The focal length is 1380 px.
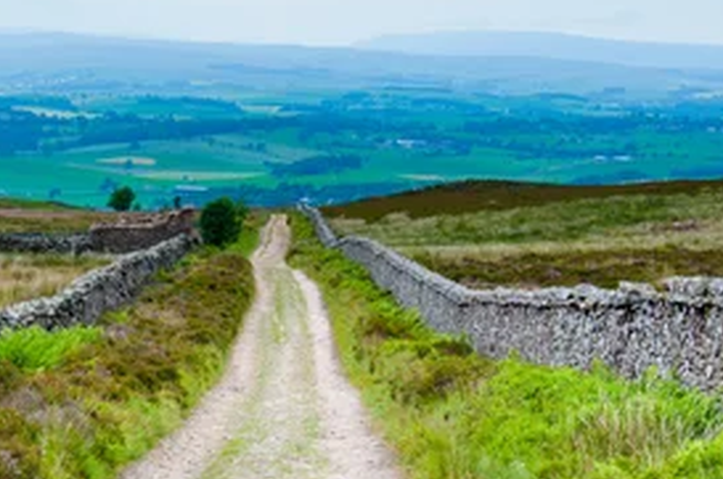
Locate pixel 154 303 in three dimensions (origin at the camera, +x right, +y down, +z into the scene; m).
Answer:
(-6.21, 1.91, 41.11)

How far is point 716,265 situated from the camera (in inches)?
2028

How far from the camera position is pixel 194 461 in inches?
730

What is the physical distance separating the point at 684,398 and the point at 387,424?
6.50 metres

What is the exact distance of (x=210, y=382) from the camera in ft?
90.5

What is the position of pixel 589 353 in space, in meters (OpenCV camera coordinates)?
(3.66, 1.83, 22.51)

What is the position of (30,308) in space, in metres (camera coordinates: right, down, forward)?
(-6.57, 1.37, 27.01)

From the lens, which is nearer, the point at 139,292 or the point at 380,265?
the point at 139,292

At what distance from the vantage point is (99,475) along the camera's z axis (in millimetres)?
16126

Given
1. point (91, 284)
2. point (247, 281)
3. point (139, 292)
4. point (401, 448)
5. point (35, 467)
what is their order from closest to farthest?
point (35, 467)
point (401, 448)
point (91, 284)
point (139, 292)
point (247, 281)

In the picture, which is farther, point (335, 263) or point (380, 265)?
point (335, 263)

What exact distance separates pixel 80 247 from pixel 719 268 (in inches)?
1317

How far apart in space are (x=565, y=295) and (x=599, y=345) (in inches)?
103

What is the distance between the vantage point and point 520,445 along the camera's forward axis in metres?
16.2

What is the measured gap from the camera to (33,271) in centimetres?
5058

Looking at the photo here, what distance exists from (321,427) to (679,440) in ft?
28.3

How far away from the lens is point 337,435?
2136cm

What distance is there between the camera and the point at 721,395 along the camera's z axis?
53.1ft

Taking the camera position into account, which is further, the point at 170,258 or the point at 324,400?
the point at 170,258

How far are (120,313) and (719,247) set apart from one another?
35.0m

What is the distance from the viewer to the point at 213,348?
31.4m

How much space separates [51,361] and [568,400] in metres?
8.99

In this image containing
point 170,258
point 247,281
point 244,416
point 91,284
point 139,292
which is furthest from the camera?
point 170,258
